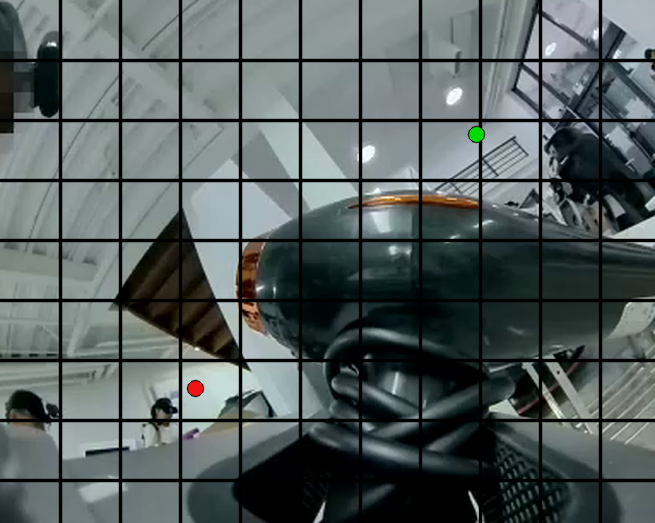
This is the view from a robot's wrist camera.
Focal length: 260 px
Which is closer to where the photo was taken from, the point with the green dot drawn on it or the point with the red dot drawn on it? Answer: The point with the red dot drawn on it, by the look of it.
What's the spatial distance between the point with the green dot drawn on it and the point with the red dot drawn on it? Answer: About 8.64 metres.
